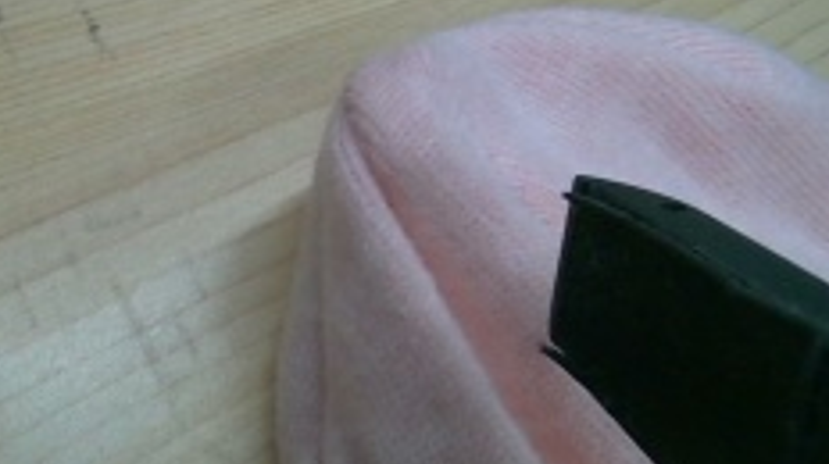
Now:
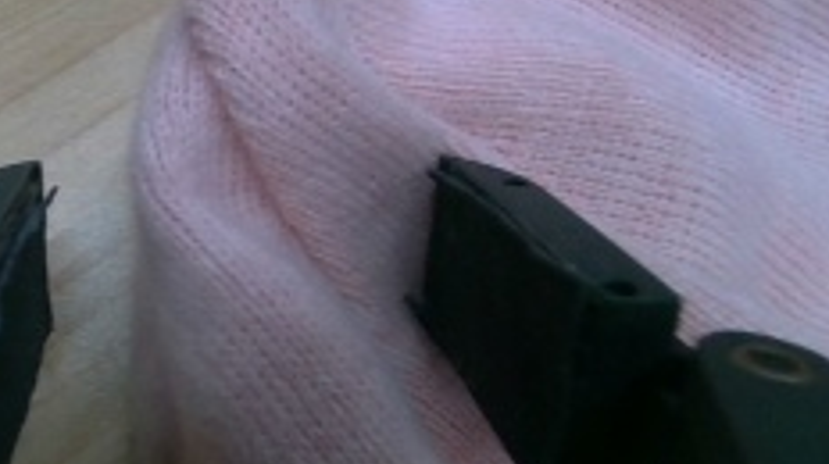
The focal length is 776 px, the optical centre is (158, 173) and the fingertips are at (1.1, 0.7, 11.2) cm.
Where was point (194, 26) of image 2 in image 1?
[352, 112]
